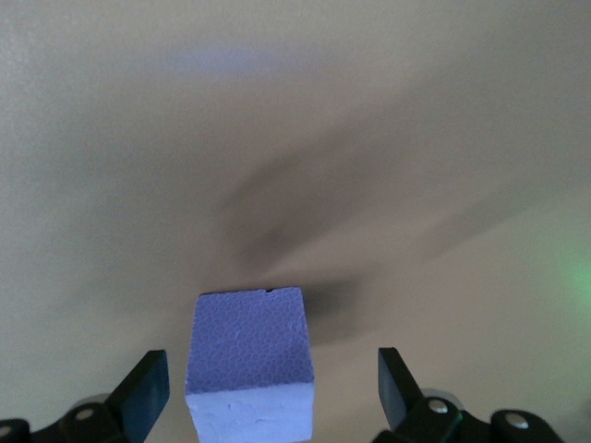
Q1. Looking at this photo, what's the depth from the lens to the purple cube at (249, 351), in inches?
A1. The purple cube at (249, 351) lies at roughly 6.7 inches from the camera.

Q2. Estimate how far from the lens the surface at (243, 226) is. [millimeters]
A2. Seen from the camera, the surface at (243, 226) lies at a depth of 179 millimeters.

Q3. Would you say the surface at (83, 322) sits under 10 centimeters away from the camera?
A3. no

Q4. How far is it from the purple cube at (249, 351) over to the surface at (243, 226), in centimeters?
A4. The purple cube at (249, 351) and the surface at (243, 226) sit about 6.0 centimeters from each other.

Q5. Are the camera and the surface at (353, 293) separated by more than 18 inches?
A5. no

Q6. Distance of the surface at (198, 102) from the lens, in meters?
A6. Measured from the camera, the surface at (198, 102) is 0.143 meters away.

